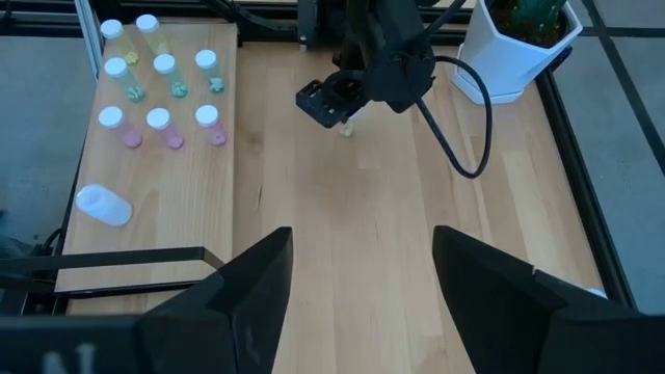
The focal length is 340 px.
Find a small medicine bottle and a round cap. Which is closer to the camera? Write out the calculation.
Small medicine bottle: at (164, 61), depth ≈ 44.0 cm
Round cap: at (158, 118), depth ≈ 39.8 cm
Depths: 39.8 < 44.0
Answer: round cap
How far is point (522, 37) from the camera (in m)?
0.469
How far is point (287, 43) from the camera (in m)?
0.596
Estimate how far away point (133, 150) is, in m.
0.446
